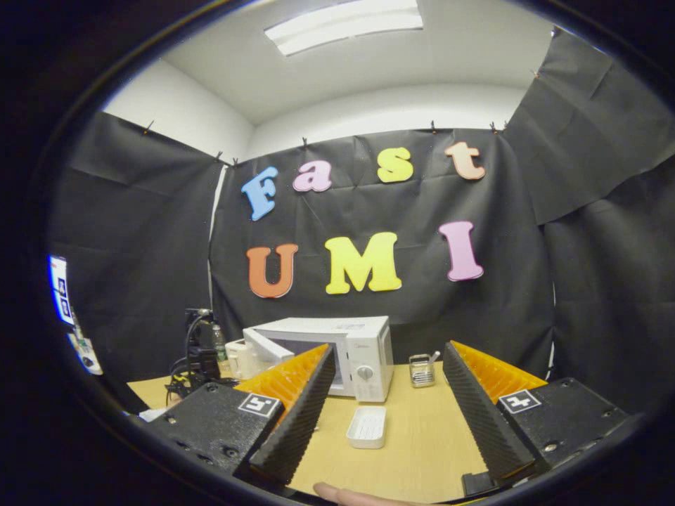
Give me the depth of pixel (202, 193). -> Roughly 47.9 inches
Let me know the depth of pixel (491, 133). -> Roughly 37.4 inches
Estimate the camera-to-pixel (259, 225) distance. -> Roughly 48.9 inches
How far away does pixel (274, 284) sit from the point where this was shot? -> Roughly 44.7 inches
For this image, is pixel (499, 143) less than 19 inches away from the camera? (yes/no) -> No
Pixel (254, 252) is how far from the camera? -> Roughly 46.5 inches
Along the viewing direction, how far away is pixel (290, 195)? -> Roughly 48.4 inches
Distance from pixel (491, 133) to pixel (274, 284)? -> Roughly 63.6 inches
